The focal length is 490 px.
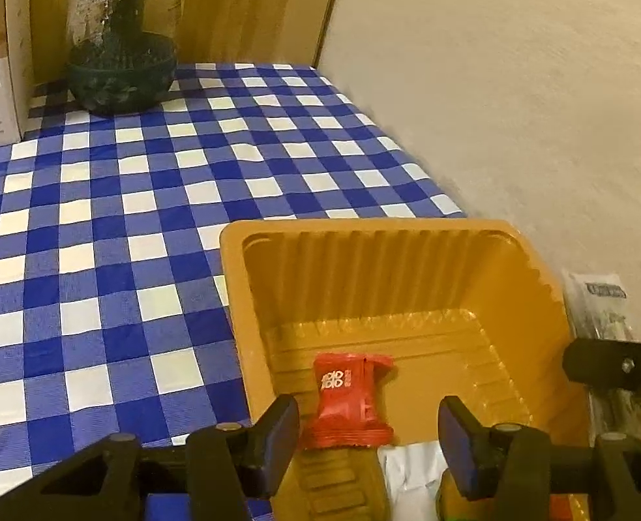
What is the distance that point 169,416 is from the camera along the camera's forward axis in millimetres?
251

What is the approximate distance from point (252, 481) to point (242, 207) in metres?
0.321

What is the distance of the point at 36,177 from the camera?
1.241 ft

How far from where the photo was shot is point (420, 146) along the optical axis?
0.503 m

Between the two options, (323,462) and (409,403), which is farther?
(409,403)

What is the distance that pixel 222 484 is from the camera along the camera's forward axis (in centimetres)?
7.6

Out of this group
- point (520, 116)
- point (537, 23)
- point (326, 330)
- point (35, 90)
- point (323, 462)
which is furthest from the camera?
point (35, 90)

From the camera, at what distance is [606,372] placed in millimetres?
152

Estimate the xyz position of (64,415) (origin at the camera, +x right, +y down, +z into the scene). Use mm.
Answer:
(-145, 83, 236)

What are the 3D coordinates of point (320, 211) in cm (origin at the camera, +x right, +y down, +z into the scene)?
(0.0, -4.1, 41.2)

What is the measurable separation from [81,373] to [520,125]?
380 mm

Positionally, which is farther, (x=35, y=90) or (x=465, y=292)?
(x=35, y=90)

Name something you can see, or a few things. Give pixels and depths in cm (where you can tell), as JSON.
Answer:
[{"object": "red snack packet", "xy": [351, 400], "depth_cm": 24.9}, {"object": "dark green jar", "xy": [123, 44], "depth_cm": 42.6}, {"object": "orange tray", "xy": [253, 292]}, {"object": "white wrapper", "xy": [410, 485], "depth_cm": 21.5}, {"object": "checked table", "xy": [58, 240], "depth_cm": 33.1}]

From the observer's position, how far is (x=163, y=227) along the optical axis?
36.3 centimetres

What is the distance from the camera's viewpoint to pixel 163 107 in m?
0.499

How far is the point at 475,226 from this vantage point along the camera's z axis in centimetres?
32.6

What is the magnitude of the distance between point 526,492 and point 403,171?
1.443 ft

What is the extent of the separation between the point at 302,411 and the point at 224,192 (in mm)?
211
